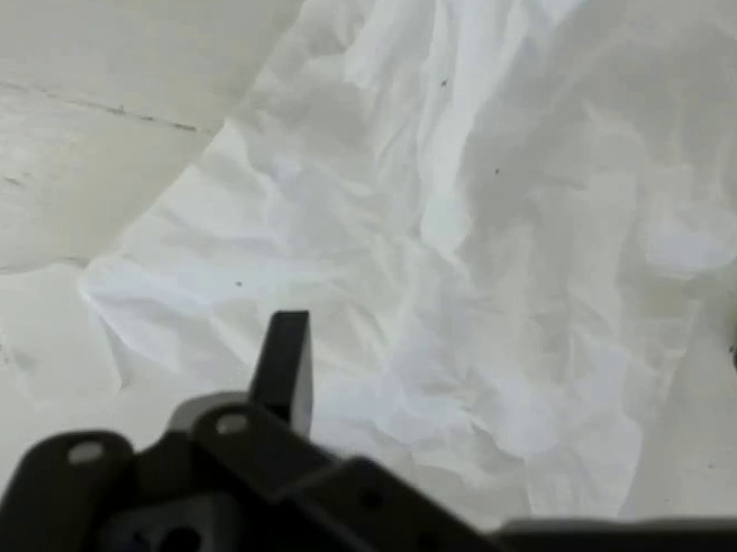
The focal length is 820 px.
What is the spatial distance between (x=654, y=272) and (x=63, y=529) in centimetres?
20.2

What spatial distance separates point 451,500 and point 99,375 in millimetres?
134

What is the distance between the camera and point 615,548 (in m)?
0.094

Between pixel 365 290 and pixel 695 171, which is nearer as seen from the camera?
pixel 695 171

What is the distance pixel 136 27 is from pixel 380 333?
0.392 feet

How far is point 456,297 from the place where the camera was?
0.834 ft

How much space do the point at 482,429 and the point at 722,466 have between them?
0.087 m

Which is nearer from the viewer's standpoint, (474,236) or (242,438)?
(242,438)

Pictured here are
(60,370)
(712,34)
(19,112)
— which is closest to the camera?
(712,34)

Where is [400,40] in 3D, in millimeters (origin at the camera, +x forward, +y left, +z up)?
(225, -9, 65)

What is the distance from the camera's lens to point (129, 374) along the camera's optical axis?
294mm

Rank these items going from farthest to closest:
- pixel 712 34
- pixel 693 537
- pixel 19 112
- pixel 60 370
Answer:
pixel 60 370
pixel 19 112
pixel 712 34
pixel 693 537

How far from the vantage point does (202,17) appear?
9.37 inches

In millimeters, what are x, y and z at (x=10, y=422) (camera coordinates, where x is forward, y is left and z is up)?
(308, 131, -53)

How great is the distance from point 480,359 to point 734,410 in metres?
0.090

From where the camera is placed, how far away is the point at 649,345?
0.265 metres

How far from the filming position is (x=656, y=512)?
30.5cm

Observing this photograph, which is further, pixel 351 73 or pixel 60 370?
pixel 60 370

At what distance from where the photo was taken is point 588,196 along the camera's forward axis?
0.246 meters

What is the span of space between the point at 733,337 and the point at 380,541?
218mm

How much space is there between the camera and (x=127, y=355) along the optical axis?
291 mm

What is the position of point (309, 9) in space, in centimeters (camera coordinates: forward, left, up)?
(23.3, 1.7, 7.7)

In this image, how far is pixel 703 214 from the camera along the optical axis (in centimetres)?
24.1
